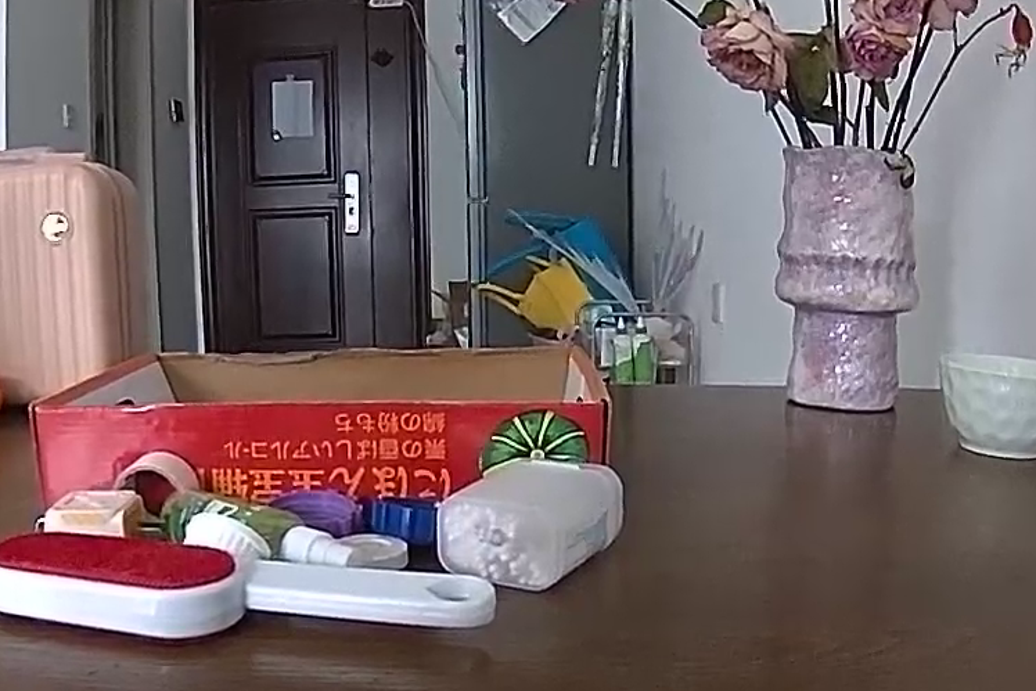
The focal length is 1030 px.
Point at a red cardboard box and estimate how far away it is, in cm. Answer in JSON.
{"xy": [364, 418], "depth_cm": 55.9}
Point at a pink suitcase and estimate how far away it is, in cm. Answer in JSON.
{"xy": [27, 237], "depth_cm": 89.9}
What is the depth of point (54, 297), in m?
0.915
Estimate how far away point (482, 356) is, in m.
0.776
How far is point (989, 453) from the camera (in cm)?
70.8
